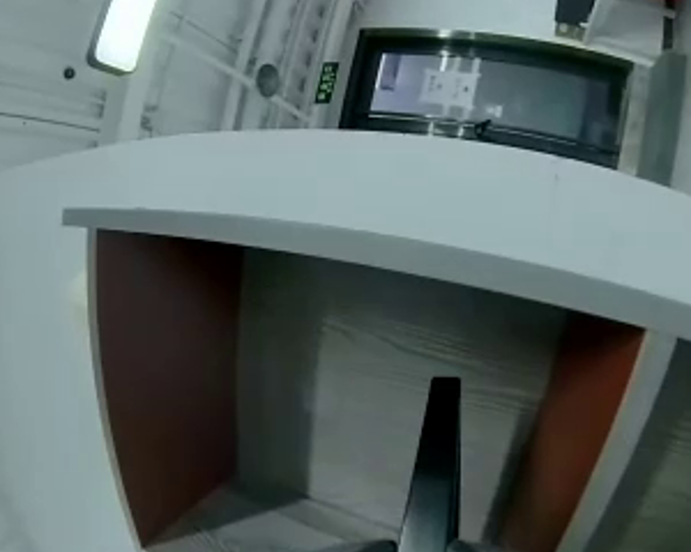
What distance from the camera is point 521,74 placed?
269.1cm

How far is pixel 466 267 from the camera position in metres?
0.11

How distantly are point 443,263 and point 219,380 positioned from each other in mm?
267

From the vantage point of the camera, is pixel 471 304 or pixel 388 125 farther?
pixel 388 125

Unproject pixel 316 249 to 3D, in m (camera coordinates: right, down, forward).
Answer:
(-0.011, -0.010, 0.133)

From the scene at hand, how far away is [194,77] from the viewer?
1.97m

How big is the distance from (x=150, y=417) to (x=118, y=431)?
2.9 centimetres

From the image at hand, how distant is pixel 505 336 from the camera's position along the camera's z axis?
0.750 feet

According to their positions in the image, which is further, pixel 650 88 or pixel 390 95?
pixel 390 95

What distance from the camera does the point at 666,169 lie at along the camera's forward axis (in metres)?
1.76

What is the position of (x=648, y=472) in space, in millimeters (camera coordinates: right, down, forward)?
(229, 142, 170)

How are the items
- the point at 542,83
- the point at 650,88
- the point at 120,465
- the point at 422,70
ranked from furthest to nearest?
the point at 422,70, the point at 542,83, the point at 650,88, the point at 120,465

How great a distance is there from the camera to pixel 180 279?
264 millimetres

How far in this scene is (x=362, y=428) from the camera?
27.8 cm

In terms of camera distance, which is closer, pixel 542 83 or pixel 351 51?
pixel 542 83

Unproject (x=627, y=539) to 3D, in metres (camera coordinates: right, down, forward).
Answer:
(0.233, 0.215, 0.172)

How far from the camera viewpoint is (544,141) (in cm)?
267.0

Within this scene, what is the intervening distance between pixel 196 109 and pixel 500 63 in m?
2.45

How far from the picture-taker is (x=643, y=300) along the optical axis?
0.275ft

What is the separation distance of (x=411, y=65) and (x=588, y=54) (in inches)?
61.46

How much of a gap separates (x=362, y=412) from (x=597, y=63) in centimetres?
354.4

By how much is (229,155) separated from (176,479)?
28.2 centimetres

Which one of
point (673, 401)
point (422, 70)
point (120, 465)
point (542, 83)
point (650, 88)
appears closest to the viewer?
point (673, 401)
